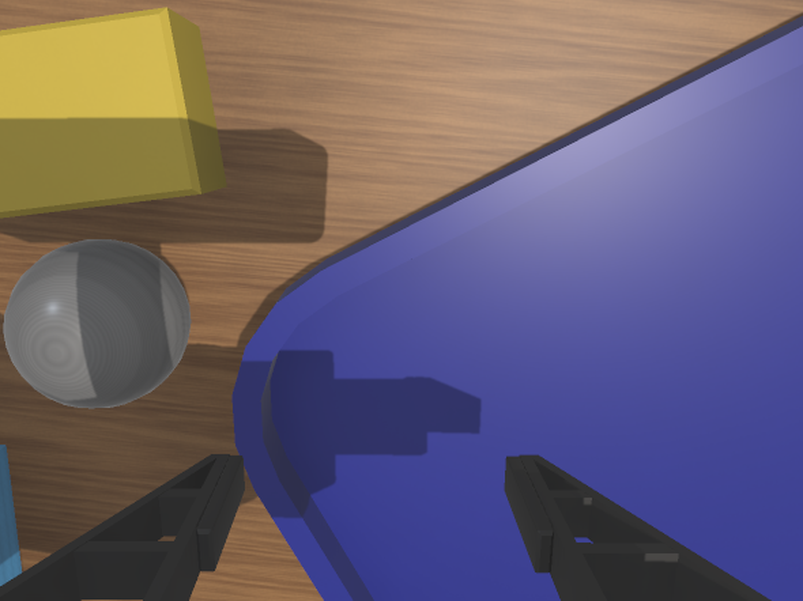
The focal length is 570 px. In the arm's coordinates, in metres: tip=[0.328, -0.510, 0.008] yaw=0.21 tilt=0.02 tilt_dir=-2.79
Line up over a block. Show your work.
Block: pixel (71, 117)
Where the gripper would land: (377, 364)
Error right in the picture ≈ -0.064 m
Error up in the picture ≈ 0.064 m
Picture right, in the arm's axes = (cos(yaw), sin(yaw)) = (cos(0.21), sin(0.21)) = (0.978, 0.208)
Picture up, in the arm's axes = (-sin(yaw), cos(yaw)) = (-0.208, 0.978)
Move = error right * picture right + error up * picture up = -0.064 * (0.978, 0.208) + 0.064 * (-0.208, 0.978) = (-0.076, 0.049) m
Goal = tip + move = (0.328, -0.510) + (-0.076, 0.049) = (0.252, -0.461) m
Length of the move = sqrt((-0.076)^2 + 0.049^2) = 0.090 m
Already lined up (within 0.02 m)? 0.090 >= 0.02, so no
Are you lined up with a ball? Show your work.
Ball: pixel (97, 324)
Where the gripper would land: (377, 364)
Error right in the picture ≈ -0.057 m
Error up in the picture ≈ 0.022 m
Picture right, in the arm's axes = (cos(yaw), sin(yaw)) = (cos(0.21), sin(0.21)) = (0.978, 0.208)
Picture up, in the arm's axes = (-sin(yaw), cos(yaw)) = (-0.208, 0.978)
Move = error right * picture right + error up * picture up = -0.057 * (0.978, 0.208) + 0.022 * (-0.208, 0.978) = (-0.060, 0.010) m
Goal = tip + move = (0.328, -0.510) + (-0.060, 0.010) = (0.268, -0.500) m
Length of the move = sqrt((-0.060)^2 + 0.010^2) = 0.061 m
Lined up (within 0.02 m)? 0.061 >= 0.02, so no
